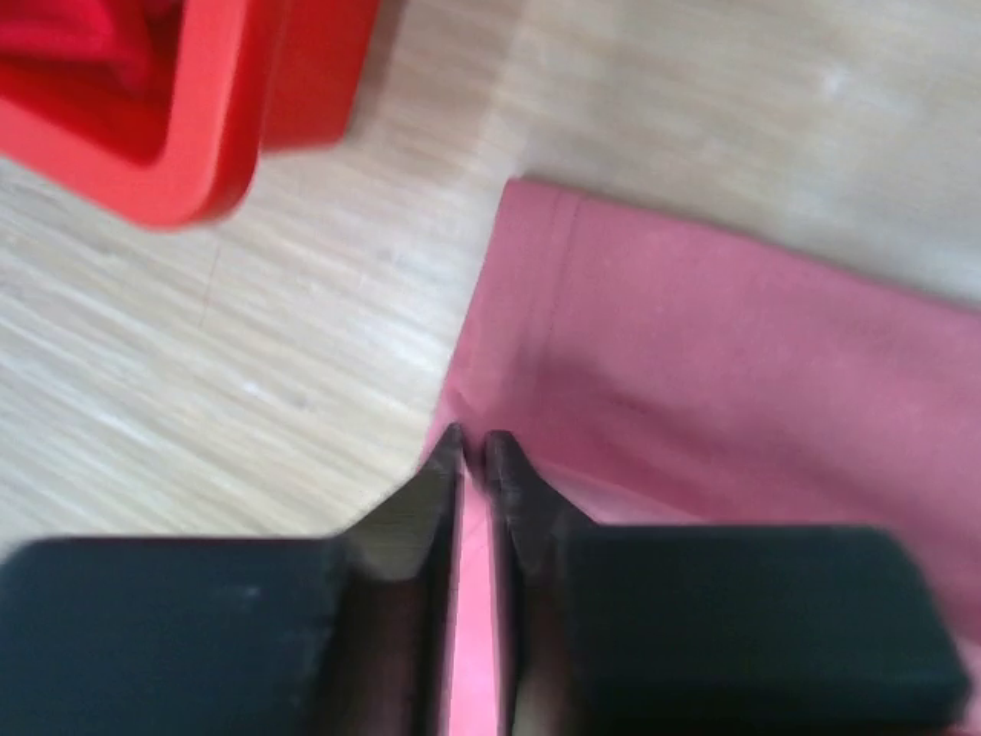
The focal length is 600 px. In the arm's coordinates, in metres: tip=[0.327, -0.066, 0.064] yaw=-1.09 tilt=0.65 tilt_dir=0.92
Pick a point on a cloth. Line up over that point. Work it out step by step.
Cloth: pixel (685, 371)
Spot straight below the gripper: (523, 389)
Error right in the image: about 0.049 m
Error up in the image: about 0.009 m
Image right, in the arm's axes = (cos(yaw), sin(yaw)) = (cos(-1.09), sin(-1.09)) = (0.462, -0.887)
Image up, in the arm's axes = (-sin(yaw), cos(yaw)) = (0.887, 0.462)
Move = error right * image right + error up * image up = 0.049 * (0.462, -0.887) + 0.009 * (0.887, 0.462) = (0.031, -0.039) m
New position = tip + move = (0.327, -0.066) + (0.031, -0.039) = (0.358, -0.105) m
Distance to move = sqrt(0.031^2 + (-0.039)^2) = 0.050 m
Lined up already (within 0.02 m)? 0.050 >= 0.02, so no
